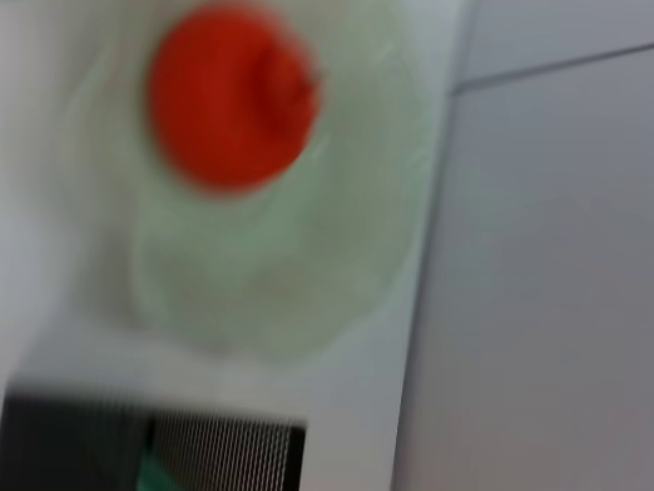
1. The spot at (x=129, y=55) is how far from the camera?
The distance from the camera to the spot at (x=129, y=55) is 350 mm.
2. Depth of the spot at (x=219, y=291) from the viewer?
The camera depth at the spot at (x=219, y=291) is 390 mm.
3. Determine whether the spot at (x=551, y=422) is positioned at a distance of less than 1000 mm from the camera.
yes
4. Estimate depth: the spot at (x=189, y=100).
The spot at (x=189, y=100) is at a depth of 346 mm.
